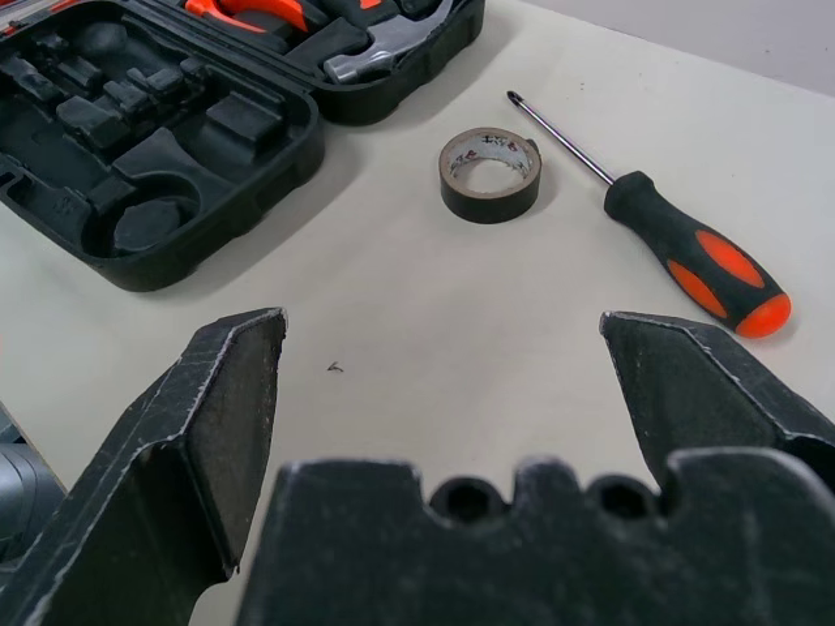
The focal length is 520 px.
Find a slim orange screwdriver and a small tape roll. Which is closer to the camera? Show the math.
Slim orange screwdriver: at (709, 266), depth: about 20.1 cm
Small tape roll: at (493, 144), depth: about 25.5 cm
Depths: 20.1 < 25.5
Answer: slim orange screwdriver
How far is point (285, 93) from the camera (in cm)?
28.1
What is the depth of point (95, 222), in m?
0.256
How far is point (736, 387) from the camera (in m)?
0.065
